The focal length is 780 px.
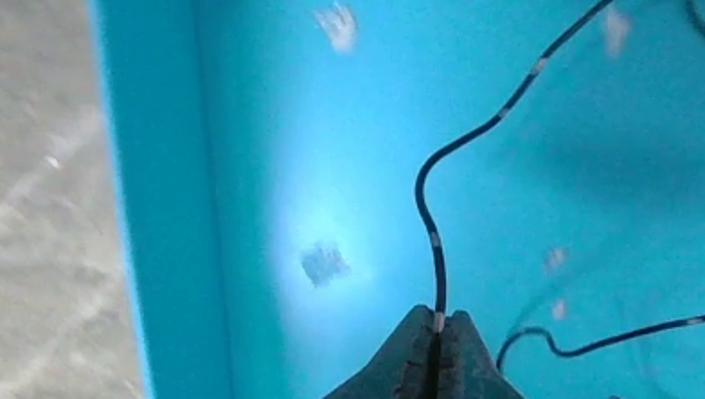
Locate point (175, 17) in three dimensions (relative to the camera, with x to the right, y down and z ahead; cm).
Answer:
(-3.8, -4.0, 18.0)

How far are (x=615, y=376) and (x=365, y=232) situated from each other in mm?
83

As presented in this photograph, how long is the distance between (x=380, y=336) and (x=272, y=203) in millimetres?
48

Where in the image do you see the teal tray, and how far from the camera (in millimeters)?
(144, 151), 163 millimeters

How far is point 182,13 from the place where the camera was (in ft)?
0.610

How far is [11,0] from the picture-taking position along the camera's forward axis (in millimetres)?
207

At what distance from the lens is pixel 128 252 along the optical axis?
6.14 inches

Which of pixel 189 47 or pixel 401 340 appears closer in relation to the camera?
pixel 401 340

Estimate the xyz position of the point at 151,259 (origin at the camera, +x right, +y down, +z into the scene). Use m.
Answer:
(-0.040, 0.013, 0.167)

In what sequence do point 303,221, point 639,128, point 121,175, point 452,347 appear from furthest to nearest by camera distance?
point 303,221 → point 639,128 → point 121,175 → point 452,347

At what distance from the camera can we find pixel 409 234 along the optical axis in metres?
0.210

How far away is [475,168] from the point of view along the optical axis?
20.1 centimetres

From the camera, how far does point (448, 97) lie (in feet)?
0.644

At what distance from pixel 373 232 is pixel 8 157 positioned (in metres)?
0.098

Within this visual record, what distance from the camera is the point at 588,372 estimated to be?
215 mm

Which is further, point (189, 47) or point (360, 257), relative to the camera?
point (360, 257)

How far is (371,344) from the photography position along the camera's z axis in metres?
0.222

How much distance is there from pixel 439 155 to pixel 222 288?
70mm
